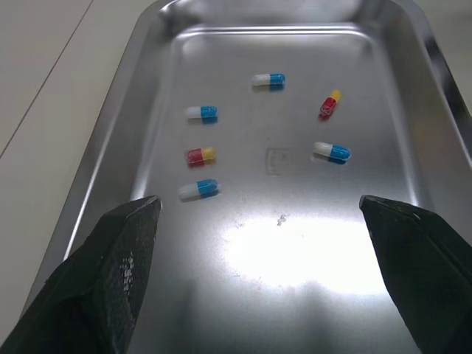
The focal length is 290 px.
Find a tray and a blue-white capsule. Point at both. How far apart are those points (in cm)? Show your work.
Tray: pixel (266, 267), depth ≈ 14.5 cm
Blue-white capsule: pixel (335, 151), depth ≈ 17.2 cm
Offset in the image plane ≈ 7.4 cm
Depth offset = 17.2 - 14.5 = 2.7 cm
Straight-line distance = sqrt(offset in the image plane^2 + depth offset^2) = sqrt(7.4^2 + 2.7^2) = 7.9 cm
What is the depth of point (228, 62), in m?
0.23
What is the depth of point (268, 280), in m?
0.14
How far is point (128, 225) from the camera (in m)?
0.07
